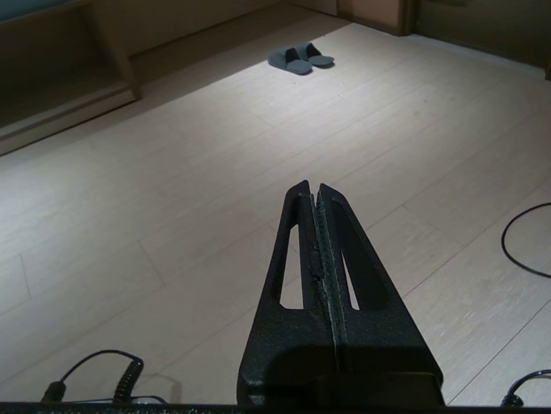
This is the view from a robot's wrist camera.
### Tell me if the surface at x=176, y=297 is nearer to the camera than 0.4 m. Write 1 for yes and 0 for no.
0

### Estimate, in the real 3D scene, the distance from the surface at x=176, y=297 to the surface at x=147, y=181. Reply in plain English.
Around 0.50 m, point to point.

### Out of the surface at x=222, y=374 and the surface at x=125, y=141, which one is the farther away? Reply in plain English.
The surface at x=125, y=141 lies farther out.

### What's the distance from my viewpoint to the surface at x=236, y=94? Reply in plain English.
Depth: 1.61 m.

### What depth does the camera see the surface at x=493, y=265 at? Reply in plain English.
That's 0.82 m.

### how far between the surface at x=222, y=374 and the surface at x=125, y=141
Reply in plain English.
Best guess: 1.04 m.

